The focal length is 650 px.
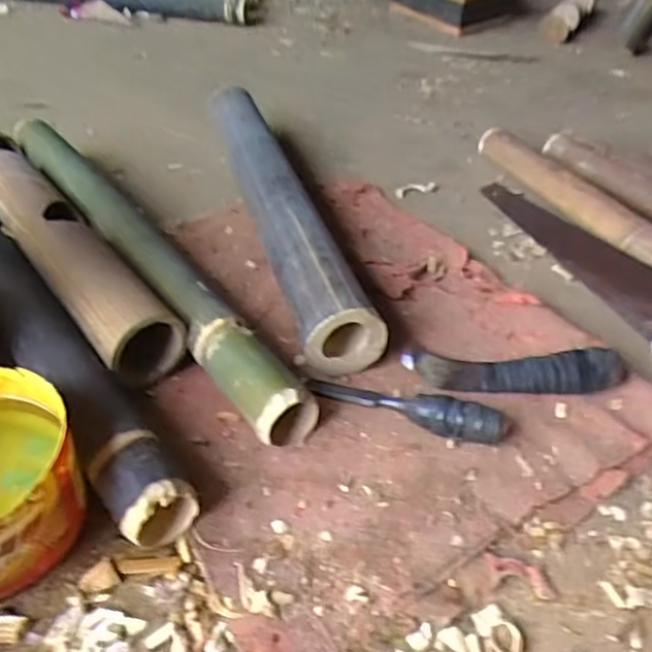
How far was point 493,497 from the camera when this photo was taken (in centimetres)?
56.3

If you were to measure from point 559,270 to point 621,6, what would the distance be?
4.229 ft

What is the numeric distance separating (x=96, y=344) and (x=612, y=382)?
49.9 cm

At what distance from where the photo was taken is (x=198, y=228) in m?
0.852

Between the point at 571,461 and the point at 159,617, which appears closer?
the point at 159,617

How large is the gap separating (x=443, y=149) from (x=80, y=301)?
697 mm

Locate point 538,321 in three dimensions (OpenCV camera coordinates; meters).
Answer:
(0.233, -0.005, 0.715)

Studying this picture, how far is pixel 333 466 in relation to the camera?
1.884 ft

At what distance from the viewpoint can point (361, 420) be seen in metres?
0.612

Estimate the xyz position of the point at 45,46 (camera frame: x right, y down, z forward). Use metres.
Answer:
(-0.578, -0.576, 1.343)

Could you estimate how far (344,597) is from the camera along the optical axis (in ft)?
1.611

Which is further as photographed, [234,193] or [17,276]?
[234,193]

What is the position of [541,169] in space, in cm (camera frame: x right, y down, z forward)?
(31.2, -22.6, 94.3)

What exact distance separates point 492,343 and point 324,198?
0.335 meters

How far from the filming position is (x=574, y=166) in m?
0.942

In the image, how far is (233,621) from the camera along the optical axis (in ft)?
1.542

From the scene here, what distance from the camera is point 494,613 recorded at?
491 mm

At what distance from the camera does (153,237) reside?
2.411 feet

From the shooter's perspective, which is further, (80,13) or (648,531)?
(80,13)

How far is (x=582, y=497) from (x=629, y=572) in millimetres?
71

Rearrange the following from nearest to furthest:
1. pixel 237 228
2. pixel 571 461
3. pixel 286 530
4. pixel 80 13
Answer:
pixel 286 530 → pixel 571 461 → pixel 237 228 → pixel 80 13

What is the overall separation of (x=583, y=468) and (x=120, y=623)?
40.7cm

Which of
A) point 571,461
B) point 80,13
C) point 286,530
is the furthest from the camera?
point 80,13
